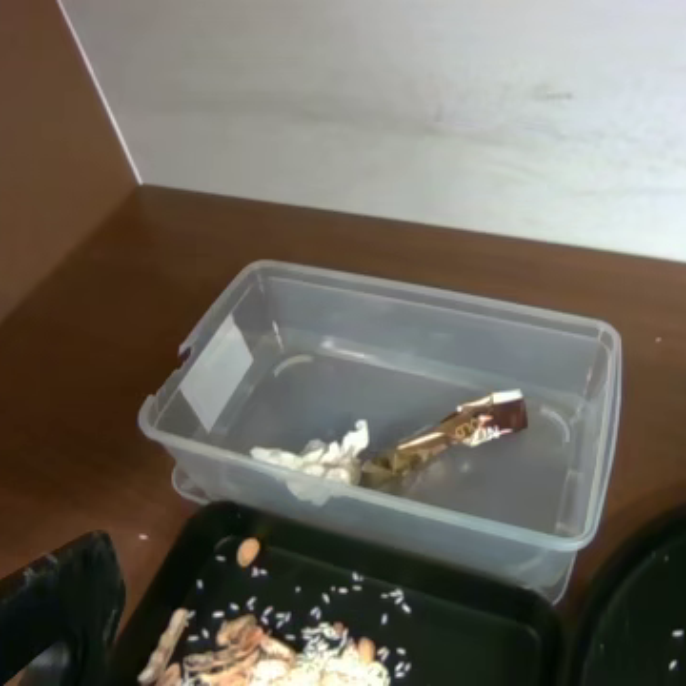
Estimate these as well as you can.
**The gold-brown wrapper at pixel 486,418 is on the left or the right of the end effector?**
Right

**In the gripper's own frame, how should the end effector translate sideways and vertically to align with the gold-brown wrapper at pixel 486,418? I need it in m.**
Right 0.049 m; down 0.201 m

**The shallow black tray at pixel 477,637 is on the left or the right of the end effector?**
Right

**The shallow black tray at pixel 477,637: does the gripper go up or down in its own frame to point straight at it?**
Down

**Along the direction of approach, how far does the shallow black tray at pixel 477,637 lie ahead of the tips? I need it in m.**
Approximately 0.216 m

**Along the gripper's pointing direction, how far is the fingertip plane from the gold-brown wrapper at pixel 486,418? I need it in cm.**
Approximately 35.2 cm

